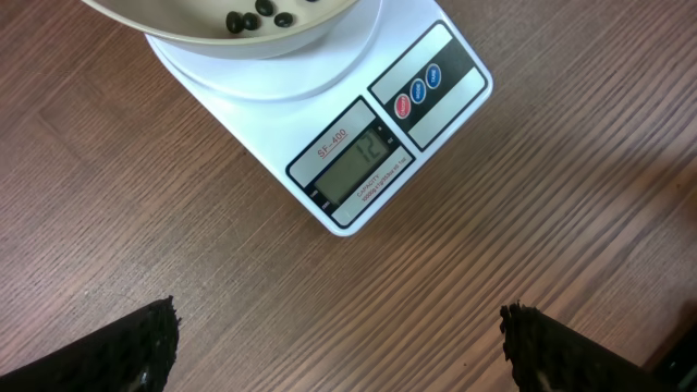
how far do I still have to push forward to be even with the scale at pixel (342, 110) 15 centimetres
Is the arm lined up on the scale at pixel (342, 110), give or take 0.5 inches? Nope
